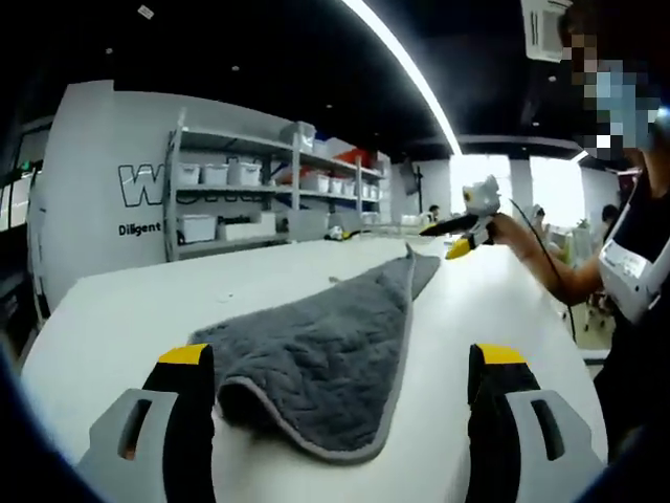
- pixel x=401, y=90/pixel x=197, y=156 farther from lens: Pixel x=401, y=90
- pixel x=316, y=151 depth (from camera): 3.02 meters
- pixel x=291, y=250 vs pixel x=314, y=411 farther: Pixel x=291, y=250
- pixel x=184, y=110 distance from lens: 1.38 meters
